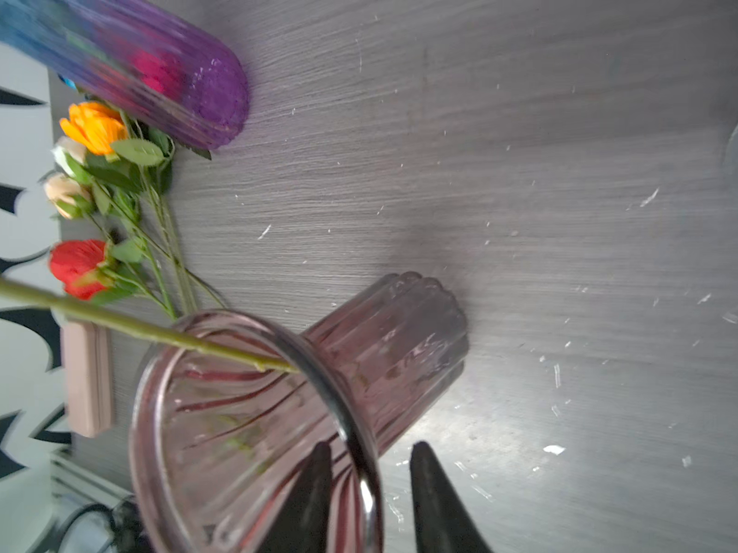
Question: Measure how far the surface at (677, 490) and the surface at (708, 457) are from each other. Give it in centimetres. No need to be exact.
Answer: I get 3 cm.

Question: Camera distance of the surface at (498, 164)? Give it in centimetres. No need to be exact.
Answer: Its depth is about 25 cm.

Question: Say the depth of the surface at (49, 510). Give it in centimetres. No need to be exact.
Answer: The camera is 58 cm from the surface at (49, 510).

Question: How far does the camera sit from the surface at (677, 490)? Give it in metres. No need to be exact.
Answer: About 0.21 m.

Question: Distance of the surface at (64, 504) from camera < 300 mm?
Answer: no

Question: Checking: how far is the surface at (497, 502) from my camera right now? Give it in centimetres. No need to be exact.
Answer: Depth: 27 cm.

